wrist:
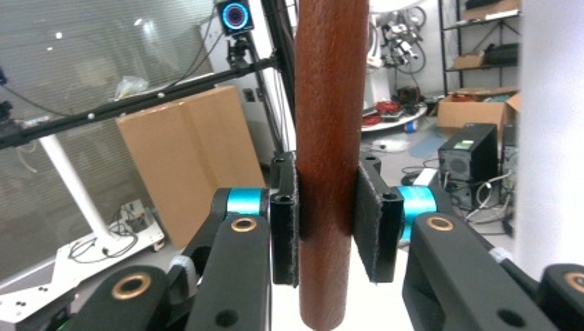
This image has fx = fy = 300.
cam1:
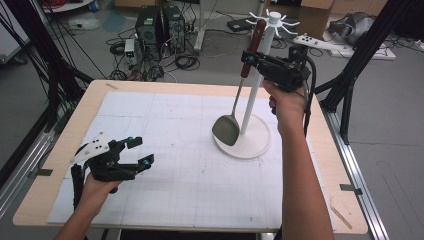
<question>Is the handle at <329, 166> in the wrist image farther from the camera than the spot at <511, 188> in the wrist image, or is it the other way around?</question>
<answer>the spot at <511, 188> in the wrist image</answer>
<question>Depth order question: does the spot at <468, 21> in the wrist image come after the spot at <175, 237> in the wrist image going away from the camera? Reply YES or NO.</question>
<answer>YES</answer>
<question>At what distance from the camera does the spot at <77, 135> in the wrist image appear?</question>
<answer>~2.07 meters</answer>
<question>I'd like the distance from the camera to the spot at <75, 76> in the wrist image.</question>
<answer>~2.07 meters</answer>
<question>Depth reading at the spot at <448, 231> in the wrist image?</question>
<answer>~0.07 meters</answer>
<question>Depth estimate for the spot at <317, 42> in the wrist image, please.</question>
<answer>~0.08 meters</answer>
